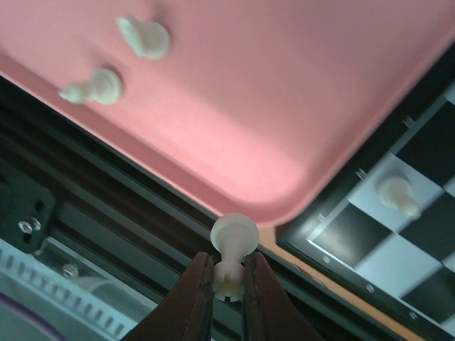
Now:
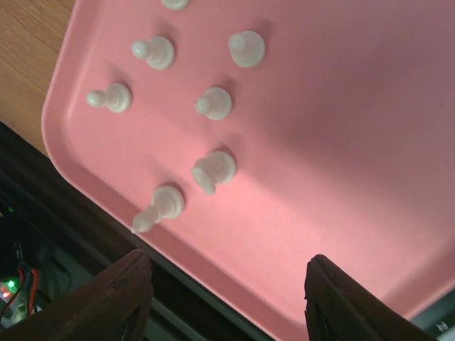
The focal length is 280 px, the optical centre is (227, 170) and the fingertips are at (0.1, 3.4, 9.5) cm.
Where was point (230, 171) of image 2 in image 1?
[164, 39]
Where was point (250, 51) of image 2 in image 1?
out of view
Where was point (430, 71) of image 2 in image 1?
out of view
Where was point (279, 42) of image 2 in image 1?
out of view
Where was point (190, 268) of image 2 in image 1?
[133, 153]
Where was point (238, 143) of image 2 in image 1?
[170, 12]
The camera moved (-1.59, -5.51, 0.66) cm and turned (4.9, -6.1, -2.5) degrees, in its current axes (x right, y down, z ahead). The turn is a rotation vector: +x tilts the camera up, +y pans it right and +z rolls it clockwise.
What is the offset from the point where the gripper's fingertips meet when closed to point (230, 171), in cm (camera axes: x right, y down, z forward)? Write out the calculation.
Same point in image 1: (164, 39)
Lens distortion: small
Without the rotation = (164, 39) rotated by (-4.9, 6.1, 2.5) degrees = (201, 67)
Parallax in y = 67 - 171 = -104 px
Pixels from centre = 67 - 170 = -103 px
Depth = (focal length * move down - pixels from centre * move ahead) / parallax = (280 * (-5.51) - (-103) * 0.66) / (-104) = (-1542.8 - (-67.98)) / (-104) = -1474.82 / (-104) = 14.2 cm
Right of the camera = (x - centre x) * depth / focal length = (230 - 227) * 14.2 / 280 = 0.2 cm
Down from the camera = (y - centre y) * depth / focal length = (171 - 170) * 14.2 / 280 = 0.1 cm
Offset = (right, down, depth) - fingertips = (0.2, 0.1, 14.2) - (0.1, 3.4, 9.5) = (0.1, -3.3, 4.7) cm
Would the fingertips close on that exact spot? no
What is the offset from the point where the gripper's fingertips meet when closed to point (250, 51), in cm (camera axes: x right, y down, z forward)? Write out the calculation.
Same point in image 1: out of view, so can't triangulate
Estimated depth ~ 12.7 cm
Right of the camera = (x - centre x) * depth / focal length = (250 - 227) * 12.7 / 280 = 1.0 cm
Down from the camera = (y - centre y) * depth / focal length = (51 - 170) * 12.7 / 280 = -5.4 cm
Offset = (right, down, depth) - fingertips = (1.0, -5.4, 12.7) - (0.1, 3.4, 9.5) = (0.9, -8.8, 3.2) cm
Would the fingertips close on that exact spot? no
